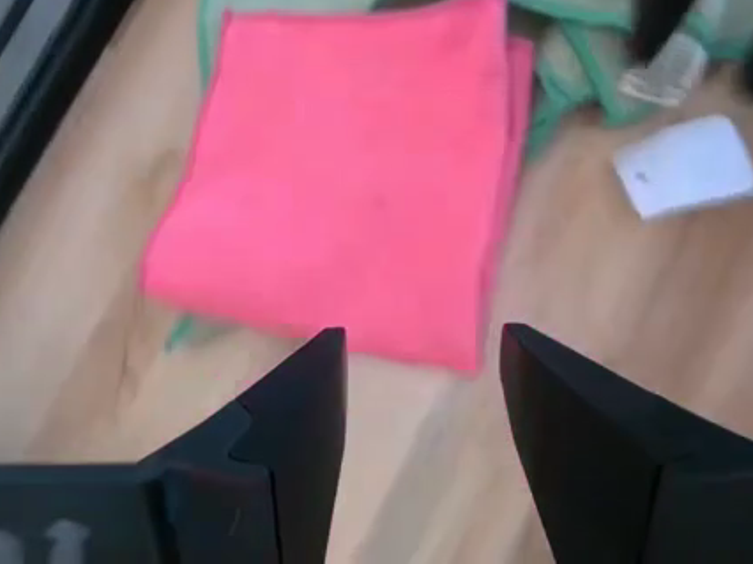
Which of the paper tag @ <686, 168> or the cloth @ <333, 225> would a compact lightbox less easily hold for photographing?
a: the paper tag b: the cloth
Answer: b
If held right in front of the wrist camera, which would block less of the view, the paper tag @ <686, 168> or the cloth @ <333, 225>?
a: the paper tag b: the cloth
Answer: a
